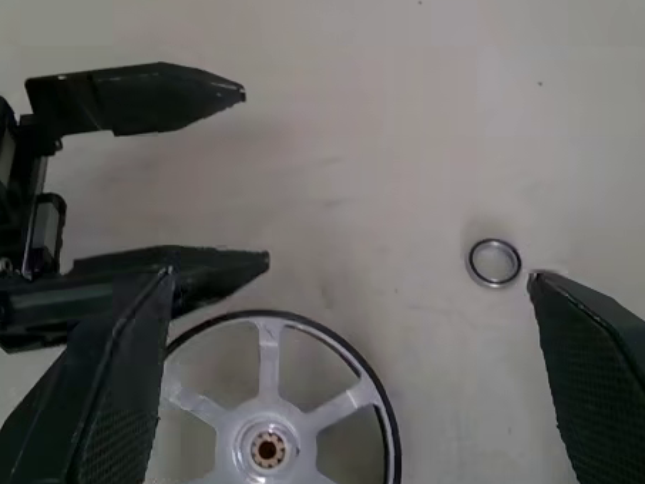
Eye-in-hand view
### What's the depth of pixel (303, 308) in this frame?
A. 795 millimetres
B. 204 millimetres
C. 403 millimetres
B

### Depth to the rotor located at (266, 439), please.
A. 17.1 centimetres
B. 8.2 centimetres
A

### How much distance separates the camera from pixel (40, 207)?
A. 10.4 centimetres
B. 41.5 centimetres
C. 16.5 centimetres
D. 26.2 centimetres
C

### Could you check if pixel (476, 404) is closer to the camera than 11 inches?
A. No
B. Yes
B

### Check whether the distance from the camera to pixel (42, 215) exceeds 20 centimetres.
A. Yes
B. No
B

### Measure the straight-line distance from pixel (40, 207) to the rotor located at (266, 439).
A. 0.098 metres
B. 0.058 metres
A

